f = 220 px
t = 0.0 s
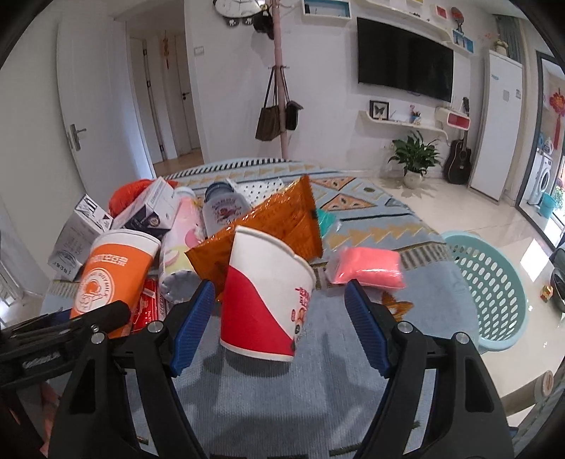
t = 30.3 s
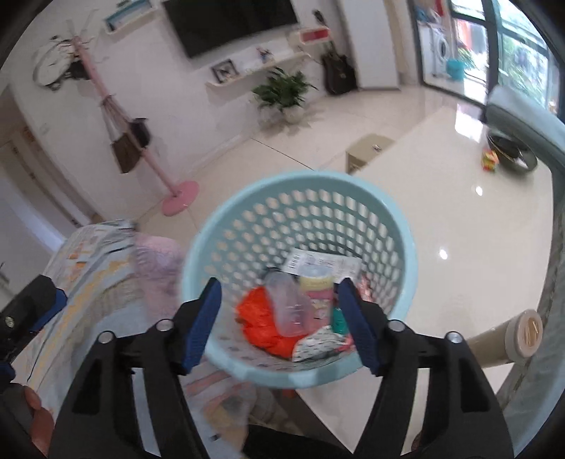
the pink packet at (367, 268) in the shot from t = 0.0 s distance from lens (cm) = 17
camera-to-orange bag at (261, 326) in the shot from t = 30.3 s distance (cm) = 28
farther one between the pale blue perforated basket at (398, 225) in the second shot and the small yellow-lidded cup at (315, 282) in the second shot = small yellow-lidded cup
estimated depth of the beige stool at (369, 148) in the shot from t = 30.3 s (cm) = 89
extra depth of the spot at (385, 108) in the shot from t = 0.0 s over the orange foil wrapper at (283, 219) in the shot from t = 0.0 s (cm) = 135
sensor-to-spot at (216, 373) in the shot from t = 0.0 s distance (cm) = 13
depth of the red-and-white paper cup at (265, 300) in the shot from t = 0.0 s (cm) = 12
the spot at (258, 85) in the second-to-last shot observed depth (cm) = 141
